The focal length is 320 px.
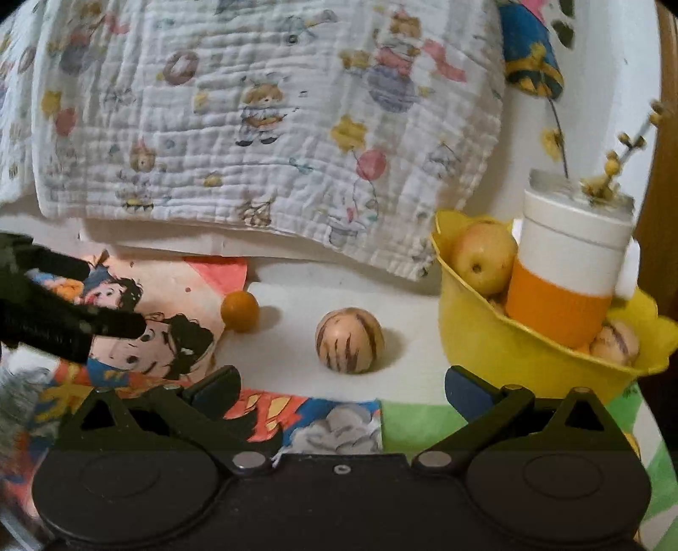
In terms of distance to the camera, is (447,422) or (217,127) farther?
(217,127)

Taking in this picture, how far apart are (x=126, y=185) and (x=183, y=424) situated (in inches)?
11.11

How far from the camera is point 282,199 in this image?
0.850 ft

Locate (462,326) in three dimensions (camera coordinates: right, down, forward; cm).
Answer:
(7.8, 2.3, 19.6)

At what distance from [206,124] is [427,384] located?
281 mm

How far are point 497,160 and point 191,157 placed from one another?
27.7 cm

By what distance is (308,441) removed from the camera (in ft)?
0.59

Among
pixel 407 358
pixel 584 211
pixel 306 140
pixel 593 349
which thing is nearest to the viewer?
pixel 584 211

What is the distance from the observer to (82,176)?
0.22 meters

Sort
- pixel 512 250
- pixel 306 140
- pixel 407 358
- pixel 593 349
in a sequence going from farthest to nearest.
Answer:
pixel 407 358 → pixel 306 140 → pixel 512 250 → pixel 593 349

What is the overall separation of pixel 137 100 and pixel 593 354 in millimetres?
424

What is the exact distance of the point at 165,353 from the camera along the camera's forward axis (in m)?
0.23

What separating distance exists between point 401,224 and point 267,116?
145mm

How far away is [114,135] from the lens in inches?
8.43

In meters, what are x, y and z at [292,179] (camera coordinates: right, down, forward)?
(-0.042, -0.093, 0.250)

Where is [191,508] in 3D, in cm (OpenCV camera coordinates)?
(-2.4, 3.5, 3.8)

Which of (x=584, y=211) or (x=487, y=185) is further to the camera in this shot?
(x=487, y=185)

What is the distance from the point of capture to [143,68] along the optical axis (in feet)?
0.62

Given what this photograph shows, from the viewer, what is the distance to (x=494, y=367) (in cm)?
17.6

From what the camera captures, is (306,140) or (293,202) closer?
(306,140)

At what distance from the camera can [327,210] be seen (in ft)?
0.85

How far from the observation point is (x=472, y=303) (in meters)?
0.17

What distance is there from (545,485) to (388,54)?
0.26 meters
